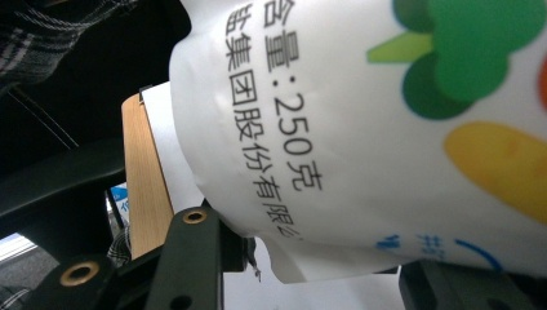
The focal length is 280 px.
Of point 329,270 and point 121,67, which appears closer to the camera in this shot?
point 329,270

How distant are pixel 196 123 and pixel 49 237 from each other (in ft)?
1.25

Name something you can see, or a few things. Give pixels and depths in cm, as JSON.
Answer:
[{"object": "pouch", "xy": [387, 129], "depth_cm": 4.7}]

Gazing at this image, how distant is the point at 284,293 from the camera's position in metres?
0.15

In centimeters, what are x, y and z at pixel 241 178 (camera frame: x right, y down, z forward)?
(-0.7, 0.6, 6.7)

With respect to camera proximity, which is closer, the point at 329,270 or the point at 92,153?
the point at 329,270

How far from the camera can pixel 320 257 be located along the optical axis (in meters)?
0.07

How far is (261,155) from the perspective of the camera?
2.38 inches

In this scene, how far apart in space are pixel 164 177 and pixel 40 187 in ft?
0.59

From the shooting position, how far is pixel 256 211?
0.231 feet

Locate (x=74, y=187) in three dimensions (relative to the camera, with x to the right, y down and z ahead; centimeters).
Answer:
(-22.3, 3.7, 31.3)

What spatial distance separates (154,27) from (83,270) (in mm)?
1087

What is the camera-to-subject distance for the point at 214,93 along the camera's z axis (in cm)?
6.3

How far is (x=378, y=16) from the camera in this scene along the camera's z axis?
43 millimetres

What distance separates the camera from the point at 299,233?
6.8 cm

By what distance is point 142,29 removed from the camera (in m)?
0.95

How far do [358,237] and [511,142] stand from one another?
0.03 m

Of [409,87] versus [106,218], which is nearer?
[409,87]
